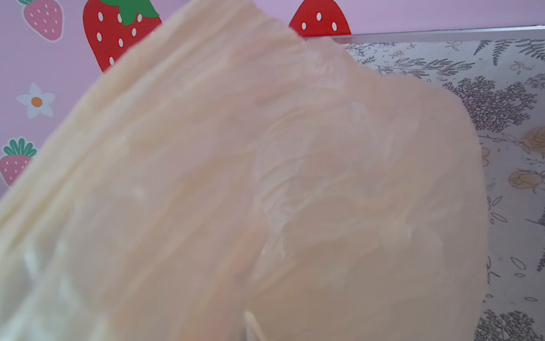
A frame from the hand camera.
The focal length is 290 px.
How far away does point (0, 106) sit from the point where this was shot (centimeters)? Somewhere near 49.0 cm.
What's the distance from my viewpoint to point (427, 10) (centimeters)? 42.7 cm.
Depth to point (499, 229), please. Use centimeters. The camera is 25.6 cm from point (499, 229).
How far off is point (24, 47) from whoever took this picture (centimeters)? I'd estimate 49.6 cm.
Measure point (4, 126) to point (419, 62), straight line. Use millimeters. Approximately 709 mm.
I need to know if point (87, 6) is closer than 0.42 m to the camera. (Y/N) N
